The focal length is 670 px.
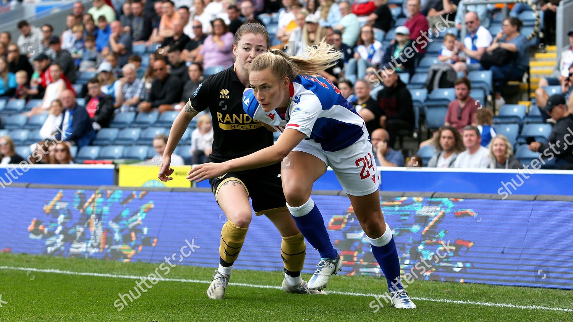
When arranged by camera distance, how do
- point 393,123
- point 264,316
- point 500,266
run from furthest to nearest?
1. point 393,123
2. point 500,266
3. point 264,316

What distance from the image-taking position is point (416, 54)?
1112cm

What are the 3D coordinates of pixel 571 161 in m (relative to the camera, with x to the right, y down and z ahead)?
(3.35, 0.01, 7.93)

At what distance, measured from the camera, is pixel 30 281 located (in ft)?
19.5

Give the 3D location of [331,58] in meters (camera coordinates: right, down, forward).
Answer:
(0.30, -0.67, 4.45)

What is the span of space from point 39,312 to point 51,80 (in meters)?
10.6

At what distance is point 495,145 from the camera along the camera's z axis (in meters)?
7.86

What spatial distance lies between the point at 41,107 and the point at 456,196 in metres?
10.5

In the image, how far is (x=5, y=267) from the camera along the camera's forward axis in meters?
6.81

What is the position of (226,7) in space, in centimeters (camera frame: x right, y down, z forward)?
(-120, -309, 1359)

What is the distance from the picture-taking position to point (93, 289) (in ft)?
18.2

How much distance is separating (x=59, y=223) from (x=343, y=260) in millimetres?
3524

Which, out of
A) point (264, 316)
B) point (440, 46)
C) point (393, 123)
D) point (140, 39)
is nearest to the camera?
point (264, 316)

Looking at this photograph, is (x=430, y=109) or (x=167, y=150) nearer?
(x=167, y=150)

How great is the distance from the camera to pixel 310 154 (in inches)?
187

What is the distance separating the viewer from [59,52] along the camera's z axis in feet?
51.1

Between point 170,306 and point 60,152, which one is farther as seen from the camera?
point 60,152

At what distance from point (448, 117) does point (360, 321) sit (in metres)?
5.64

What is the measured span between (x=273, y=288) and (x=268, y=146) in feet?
4.11

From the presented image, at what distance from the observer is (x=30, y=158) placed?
11.2 metres

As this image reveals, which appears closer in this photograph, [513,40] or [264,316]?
[264,316]

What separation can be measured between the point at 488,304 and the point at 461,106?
4.87 metres

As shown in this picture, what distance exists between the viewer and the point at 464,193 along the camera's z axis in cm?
611
